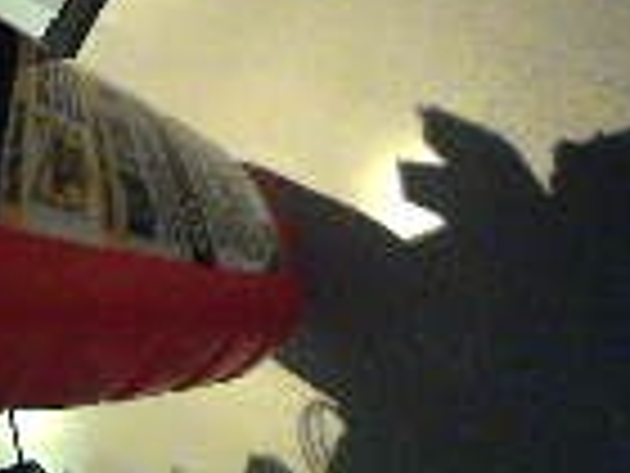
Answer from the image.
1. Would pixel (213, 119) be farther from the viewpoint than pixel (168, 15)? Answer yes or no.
No.
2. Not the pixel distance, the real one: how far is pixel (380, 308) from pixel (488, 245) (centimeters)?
3.8
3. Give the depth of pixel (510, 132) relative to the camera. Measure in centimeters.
9.4
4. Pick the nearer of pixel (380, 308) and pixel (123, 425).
pixel (380, 308)
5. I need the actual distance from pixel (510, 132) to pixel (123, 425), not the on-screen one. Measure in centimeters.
24.4
